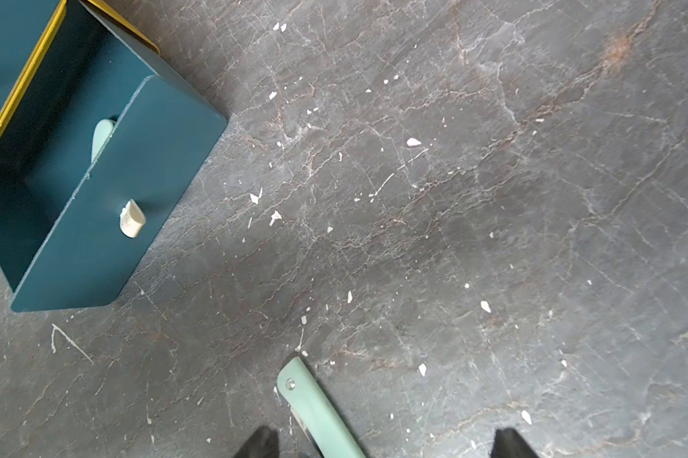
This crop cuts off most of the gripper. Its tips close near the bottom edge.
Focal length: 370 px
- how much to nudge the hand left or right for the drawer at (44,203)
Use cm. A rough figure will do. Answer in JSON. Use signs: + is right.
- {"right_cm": -33}
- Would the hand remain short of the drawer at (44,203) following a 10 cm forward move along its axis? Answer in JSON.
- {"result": true}
